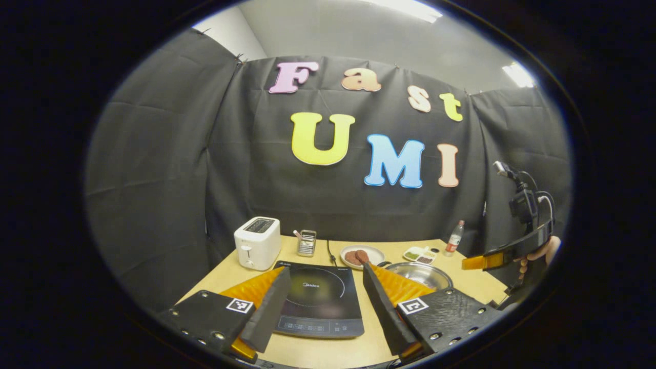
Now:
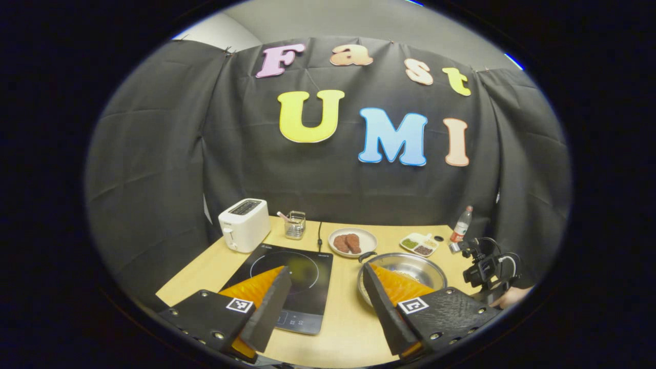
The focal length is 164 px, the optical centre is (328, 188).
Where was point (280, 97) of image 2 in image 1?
[293, 117]
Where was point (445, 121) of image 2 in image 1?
[439, 146]
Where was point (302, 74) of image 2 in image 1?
[315, 94]
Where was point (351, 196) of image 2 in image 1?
[356, 215]
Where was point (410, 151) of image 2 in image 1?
[409, 175]
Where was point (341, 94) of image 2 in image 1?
[352, 120]
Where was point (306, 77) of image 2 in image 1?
[318, 98]
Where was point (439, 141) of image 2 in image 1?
[433, 165]
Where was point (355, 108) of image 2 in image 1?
[363, 133]
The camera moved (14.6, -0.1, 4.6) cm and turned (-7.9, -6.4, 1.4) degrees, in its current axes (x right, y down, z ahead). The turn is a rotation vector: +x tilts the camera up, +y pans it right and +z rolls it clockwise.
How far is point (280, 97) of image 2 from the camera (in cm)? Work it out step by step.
In image 1: (293, 117)
Lens distortion: too large to triangulate
Depth by eye: about 75.9 cm
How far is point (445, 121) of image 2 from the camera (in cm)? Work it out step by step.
In image 1: (439, 146)
Lens distortion: too large to triangulate
Depth by eye: about 70.2 cm
